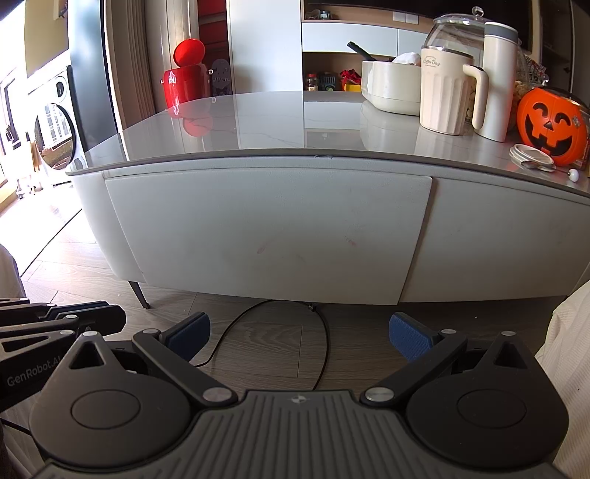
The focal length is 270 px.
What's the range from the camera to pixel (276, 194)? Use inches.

12.2 inches

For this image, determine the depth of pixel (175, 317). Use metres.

0.559 metres

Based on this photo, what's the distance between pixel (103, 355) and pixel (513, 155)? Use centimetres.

48.6 centimetres

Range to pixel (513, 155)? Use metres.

0.306 metres

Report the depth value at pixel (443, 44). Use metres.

0.413 metres

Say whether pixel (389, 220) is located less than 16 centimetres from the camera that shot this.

No

